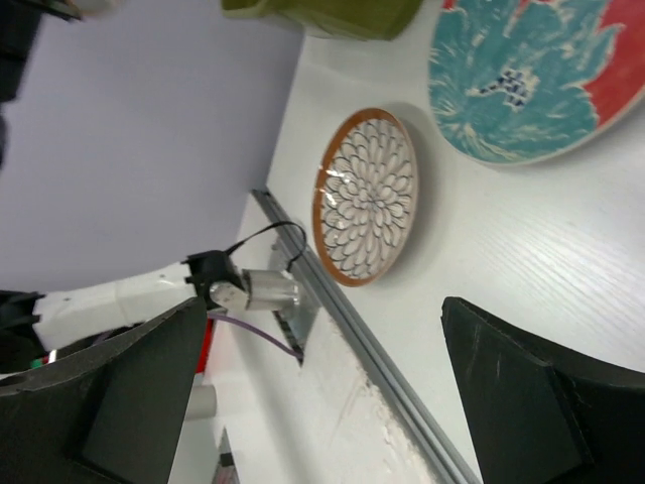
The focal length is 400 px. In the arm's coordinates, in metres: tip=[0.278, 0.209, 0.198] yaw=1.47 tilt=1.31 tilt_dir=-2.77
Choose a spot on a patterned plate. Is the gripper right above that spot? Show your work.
Patterned plate: pixel (366, 184)
Spot straight below the gripper: (604, 309)
Offset right in the image: about -0.238 m
Offset up in the image: about 0.158 m
Image right, in the arm's axes = (cos(yaw), sin(yaw)) = (cos(1.47), sin(1.47)) = (0.101, 0.995)
Image up, in the arm's axes = (-sin(yaw), cos(yaw)) = (-0.995, 0.101)
Move = offset right * image right + offset up * image up = -0.238 * (0.101, 0.995) + 0.158 * (-0.995, 0.101) = (-0.181, -0.221) m
Target = tip + move = (0.278, 0.209) + (-0.181, -0.221) = (0.097, -0.012) m
Length of the move = sqrt((-0.181)^2 + (-0.221)^2) = 0.286 m
Lined up (within 0.02 m)? 0.286 >= 0.02, so no
